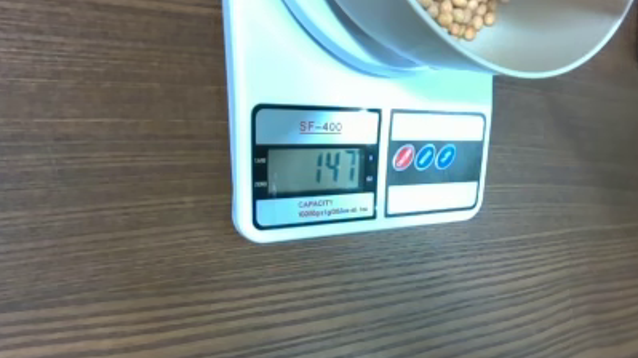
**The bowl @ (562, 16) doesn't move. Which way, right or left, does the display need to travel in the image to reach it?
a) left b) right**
b

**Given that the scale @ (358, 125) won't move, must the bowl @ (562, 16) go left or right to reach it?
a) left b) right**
a

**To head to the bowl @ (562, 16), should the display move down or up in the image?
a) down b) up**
b

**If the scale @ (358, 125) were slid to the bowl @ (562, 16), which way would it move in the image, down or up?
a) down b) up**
b

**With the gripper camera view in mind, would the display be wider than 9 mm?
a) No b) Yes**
b

